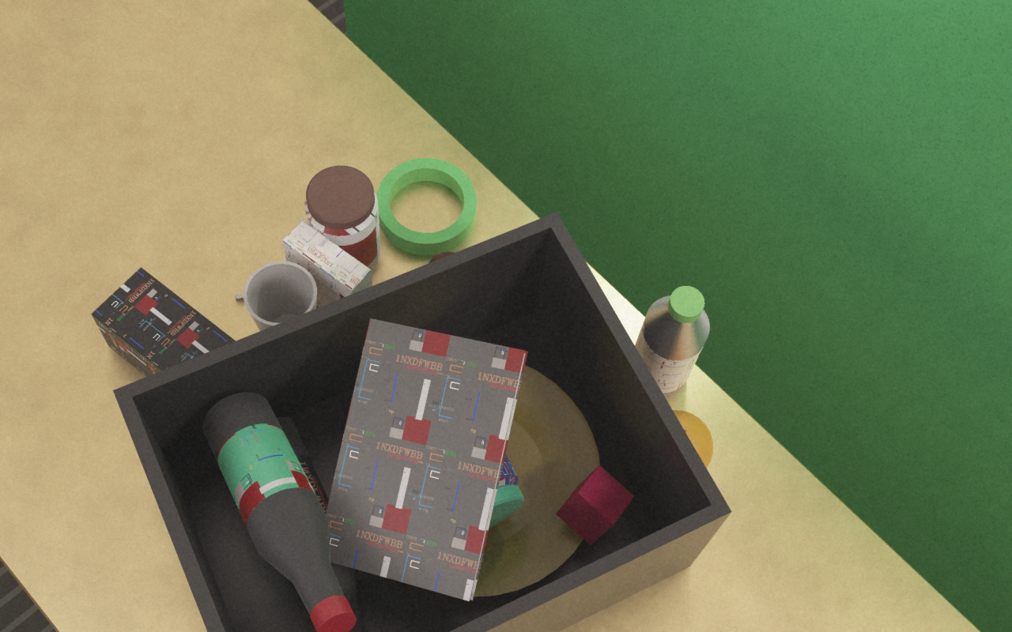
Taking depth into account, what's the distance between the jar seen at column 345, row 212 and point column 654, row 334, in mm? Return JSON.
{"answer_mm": 300}

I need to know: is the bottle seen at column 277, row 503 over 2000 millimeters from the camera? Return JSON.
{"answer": false}

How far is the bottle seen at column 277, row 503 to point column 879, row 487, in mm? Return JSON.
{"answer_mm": 976}

